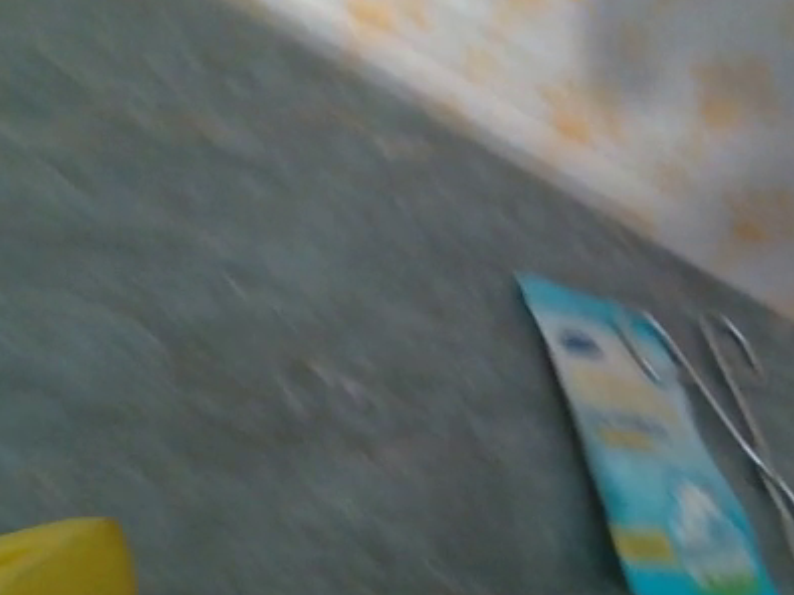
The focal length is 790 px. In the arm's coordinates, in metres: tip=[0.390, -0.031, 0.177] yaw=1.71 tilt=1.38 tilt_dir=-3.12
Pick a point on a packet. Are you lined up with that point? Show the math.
Packet: pixel (656, 461)
Where the gripper would land if it went straight down: below the picture
Offset right in the picture ≈ 0.150 m
Offset up in the picture ≈ 0.160 m
Picture right, in the arm's axes = (cos(yaw), sin(yaw)) = (cos(1.71), sin(1.71)) = (-0.139, 0.990)
Picture up, in the arm's axes = (-sin(yaw), cos(yaw)) = (-0.990, -0.139)
Move = offset right * picture right + offset up * picture up = 0.150 * (-0.139, 0.990) + 0.160 * (-0.990, -0.139) = (-0.179, 0.126) m
Target = tip + move = (0.390, -0.031) + (-0.179, 0.126) = (0.211, 0.095) m
Length of the move = sqrt((-0.179)^2 + 0.126^2) = 0.219 m
Lined up (within 0.02 m)? 0.219 >= 0.02, so no
